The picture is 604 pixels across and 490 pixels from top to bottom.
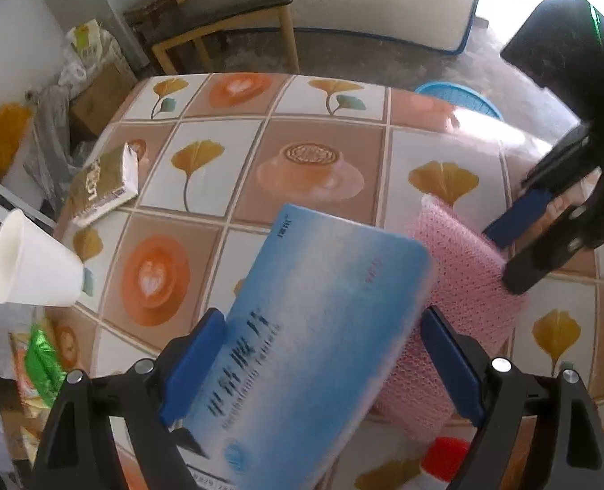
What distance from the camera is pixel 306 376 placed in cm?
9.4

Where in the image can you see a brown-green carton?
[103, 186]

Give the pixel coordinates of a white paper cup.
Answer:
[32, 262]

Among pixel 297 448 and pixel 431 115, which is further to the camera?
pixel 431 115

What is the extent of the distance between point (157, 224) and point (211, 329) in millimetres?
130

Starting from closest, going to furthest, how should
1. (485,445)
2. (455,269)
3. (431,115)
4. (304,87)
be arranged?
(485,445), (455,269), (431,115), (304,87)

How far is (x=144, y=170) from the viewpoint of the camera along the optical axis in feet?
0.717

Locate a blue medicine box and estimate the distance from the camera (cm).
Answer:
(322, 355), 9.4 cm

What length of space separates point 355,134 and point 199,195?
127mm

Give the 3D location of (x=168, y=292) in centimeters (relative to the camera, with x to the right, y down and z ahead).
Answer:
(-9.3, 3.3, 17.3)

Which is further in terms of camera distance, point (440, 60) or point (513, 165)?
point (440, 60)

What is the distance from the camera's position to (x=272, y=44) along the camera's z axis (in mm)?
1032

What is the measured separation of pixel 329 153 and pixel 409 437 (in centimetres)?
19.4

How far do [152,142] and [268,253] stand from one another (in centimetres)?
20.3

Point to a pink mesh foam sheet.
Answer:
[457, 276]

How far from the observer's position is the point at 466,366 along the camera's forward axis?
68mm

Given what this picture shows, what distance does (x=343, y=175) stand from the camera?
0.595ft

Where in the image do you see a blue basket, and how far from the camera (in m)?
(460,94), 0.548 m

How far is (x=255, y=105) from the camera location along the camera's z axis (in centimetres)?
22.2

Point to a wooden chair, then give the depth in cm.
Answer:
(228,13), 47.8 cm

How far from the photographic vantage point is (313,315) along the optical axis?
0.101 metres

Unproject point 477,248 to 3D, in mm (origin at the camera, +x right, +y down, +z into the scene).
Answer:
(92, 2, 124)

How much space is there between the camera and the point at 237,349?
0.109 metres
